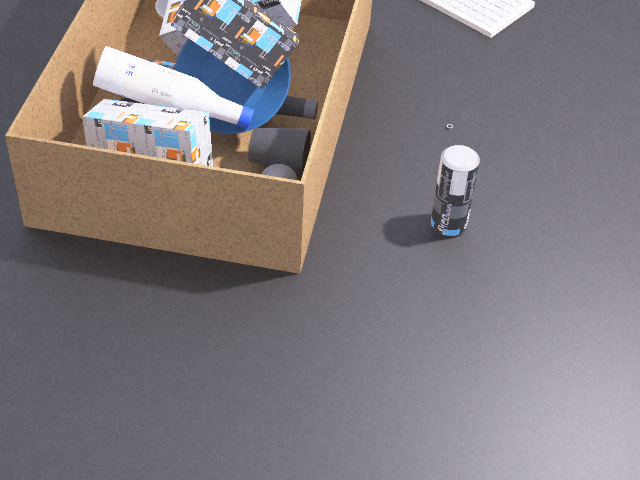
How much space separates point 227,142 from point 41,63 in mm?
365

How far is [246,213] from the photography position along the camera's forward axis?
4.959 ft

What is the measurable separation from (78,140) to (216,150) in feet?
0.695

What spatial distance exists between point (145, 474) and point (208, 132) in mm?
509

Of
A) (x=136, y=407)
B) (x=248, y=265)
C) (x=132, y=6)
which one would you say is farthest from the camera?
(x=132, y=6)

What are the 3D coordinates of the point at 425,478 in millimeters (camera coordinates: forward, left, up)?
(1358, -126, -284)

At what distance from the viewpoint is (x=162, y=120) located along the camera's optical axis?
1585mm

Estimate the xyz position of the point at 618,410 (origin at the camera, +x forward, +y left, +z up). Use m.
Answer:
(1.438, -0.376, -0.215)

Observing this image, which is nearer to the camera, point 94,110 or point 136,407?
point 136,407

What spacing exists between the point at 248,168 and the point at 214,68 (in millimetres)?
161

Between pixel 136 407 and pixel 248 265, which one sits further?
pixel 248 265

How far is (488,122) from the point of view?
1816 mm

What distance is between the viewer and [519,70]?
1.913 metres

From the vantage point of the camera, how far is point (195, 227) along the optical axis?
155.0 centimetres

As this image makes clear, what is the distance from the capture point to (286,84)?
1.694m

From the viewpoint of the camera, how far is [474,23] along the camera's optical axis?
197.9 centimetres

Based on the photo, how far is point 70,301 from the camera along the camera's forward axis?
1525 mm
